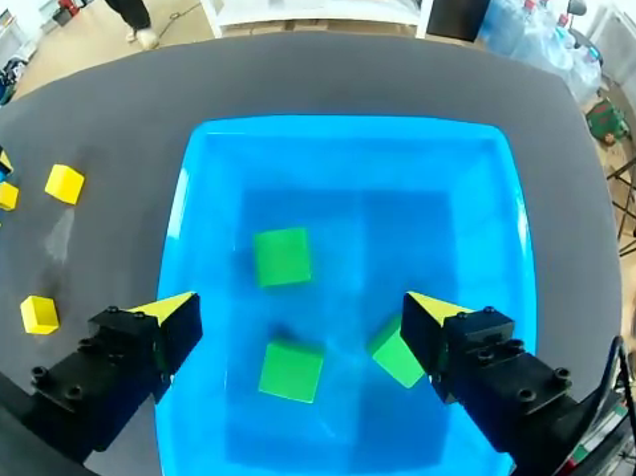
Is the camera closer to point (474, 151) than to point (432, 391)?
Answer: Yes.
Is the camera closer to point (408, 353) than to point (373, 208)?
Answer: Yes.
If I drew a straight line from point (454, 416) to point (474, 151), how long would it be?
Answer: Approx. 17.0 cm.
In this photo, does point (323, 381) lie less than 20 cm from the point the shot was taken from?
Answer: Yes.
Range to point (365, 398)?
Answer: Approx. 15.7 cm.
